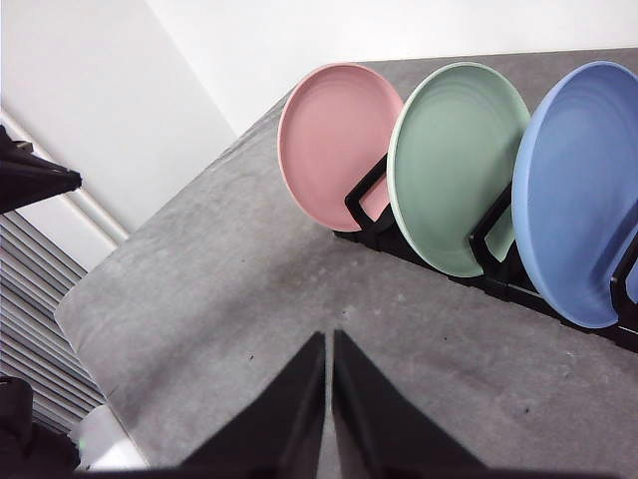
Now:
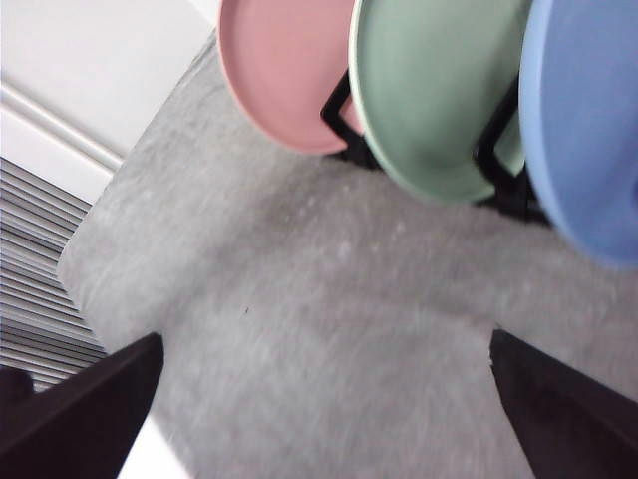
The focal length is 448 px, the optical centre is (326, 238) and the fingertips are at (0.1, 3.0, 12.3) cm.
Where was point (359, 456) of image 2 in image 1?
out of view
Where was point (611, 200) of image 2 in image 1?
[574, 280]
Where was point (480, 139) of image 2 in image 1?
[475, 230]
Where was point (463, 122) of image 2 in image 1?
[461, 217]
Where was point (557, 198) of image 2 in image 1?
[540, 271]
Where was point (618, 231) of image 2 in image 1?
[579, 302]
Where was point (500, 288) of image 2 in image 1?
[483, 350]
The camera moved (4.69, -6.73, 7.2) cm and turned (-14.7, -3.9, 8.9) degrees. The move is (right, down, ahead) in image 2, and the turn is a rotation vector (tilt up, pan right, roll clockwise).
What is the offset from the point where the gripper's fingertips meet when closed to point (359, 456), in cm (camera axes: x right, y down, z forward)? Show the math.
Match in image 1: out of view, so can't triangulate
Depth ≈ 34.0 cm
Right of the camera = (x − centre x) × depth / focal length = (359 − 326) × 34.0 / 448 = 2.5 cm
Down from the camera = (y − centre y) × depth / focal length = (456 − 238) × 34.0 / 448 = 16.5 cm
Offset = (right, down, depth) − fingertips = (2.5, 16.5, 34.0) − (0.1, 3.0, 12.3) = (2.4, 13.5, 21.7) cm
Would closing now pinch that exact spot? no
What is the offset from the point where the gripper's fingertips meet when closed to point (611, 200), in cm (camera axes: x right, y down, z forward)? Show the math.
Match in image 1: (574, 280)
Lens distortion: small
Without the rotation = (574, 280) rotated by (14.7, 3.9, -8.9) degrees = (616, 120)
Shift in y = 120 − 200 = -80 px
Pixels from centre = 120 − 238 = -118 px
Depth = (focal length × move down − pixels from centre × move ahead) / shift = (448 × (-6.73) − (-118) × 7.2) / (-80) = (-3015.04 − (-849.6)) / (-80) = -2165.44 / (-80) = 27.1 cm
Right of the camera = (x − centre x) × depth / focal length = (611 − 326) × 27.1 / 448 = 17.2 cm
Down from the camera = (y − centre y) × depth / focal length = (200 − 238) × 27.1 / 448 = -2.3 cm
Offset = (right, down, depth) − fingertips = (17.2, -2.3, 27.1) − (0.1, 3.0, 12.3) = (17.1, -5.3, 14.8) cm
Would closing now pinch that exact spot? no
